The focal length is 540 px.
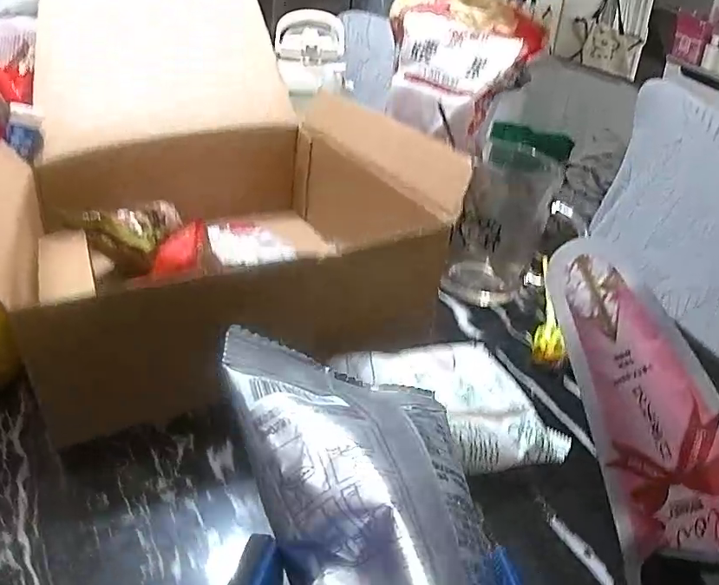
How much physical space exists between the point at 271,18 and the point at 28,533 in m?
4.07

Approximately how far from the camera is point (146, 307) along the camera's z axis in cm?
22.4

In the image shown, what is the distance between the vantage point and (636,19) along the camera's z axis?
7.357ft

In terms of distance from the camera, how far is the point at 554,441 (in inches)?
9.82

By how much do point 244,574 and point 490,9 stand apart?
53.7cm

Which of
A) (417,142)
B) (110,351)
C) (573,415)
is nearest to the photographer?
(110,351)

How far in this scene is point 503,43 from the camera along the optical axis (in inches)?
18.60

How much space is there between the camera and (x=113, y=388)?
0.782 feet

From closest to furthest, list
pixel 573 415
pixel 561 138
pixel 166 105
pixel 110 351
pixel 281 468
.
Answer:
pixel 281 468 → pixel 110 351 → pixel 573 415 → pixel 166 105 → pixel 561 138

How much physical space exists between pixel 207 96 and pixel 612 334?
1.310 feet

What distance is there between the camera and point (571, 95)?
7.401 feet

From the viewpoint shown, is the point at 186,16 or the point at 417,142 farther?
the point at 186,16

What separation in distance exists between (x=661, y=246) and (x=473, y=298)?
0.49 metres

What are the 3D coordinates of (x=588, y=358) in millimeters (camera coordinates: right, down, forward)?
(86, 22, 187)

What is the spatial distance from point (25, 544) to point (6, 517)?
0.02 m

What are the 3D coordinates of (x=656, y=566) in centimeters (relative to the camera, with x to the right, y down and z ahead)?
(9.5, 8.2, 13.3)

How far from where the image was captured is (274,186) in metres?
0.49

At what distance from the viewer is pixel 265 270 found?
0.797 ft

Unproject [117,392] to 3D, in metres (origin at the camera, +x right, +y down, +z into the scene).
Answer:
(-0.120, 0.045, 0.240)

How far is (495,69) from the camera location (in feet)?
1.54

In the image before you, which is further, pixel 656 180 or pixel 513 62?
pixel 656 180

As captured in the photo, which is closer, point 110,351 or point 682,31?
point 110,351

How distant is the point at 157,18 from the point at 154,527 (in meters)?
0.47
